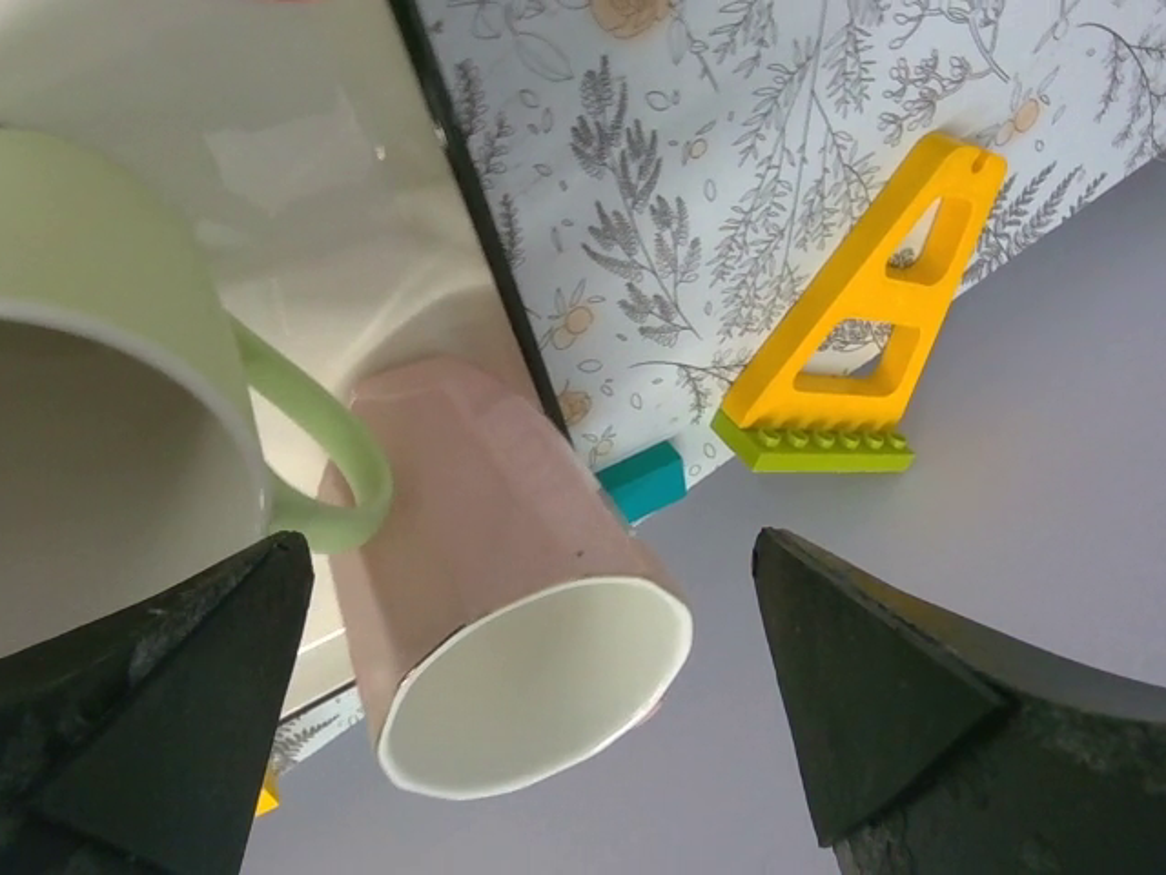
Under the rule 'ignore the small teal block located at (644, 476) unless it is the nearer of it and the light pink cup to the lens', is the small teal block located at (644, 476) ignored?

yes

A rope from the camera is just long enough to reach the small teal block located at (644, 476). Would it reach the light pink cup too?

yes

